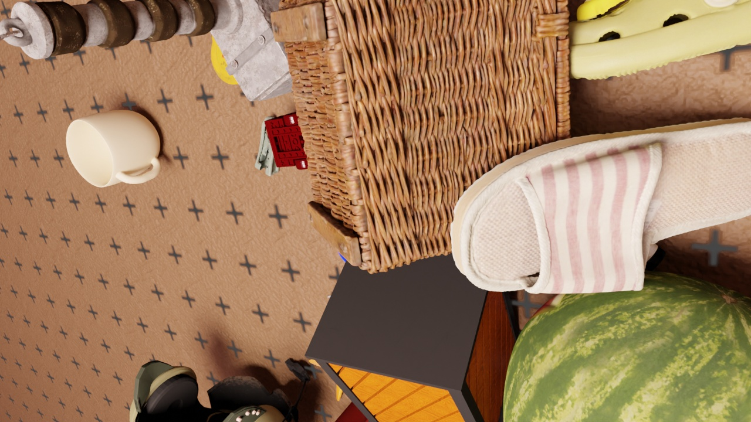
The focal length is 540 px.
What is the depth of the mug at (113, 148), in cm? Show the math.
Endpoints: (66, 147), (160, 147)
Real size ≈ 13.5 cm
Size in pixels = 160 − 66 = 94 px
Distance = focal length × real size / size in pixels = 540 × 13.5 / 94 = 77.6 cm
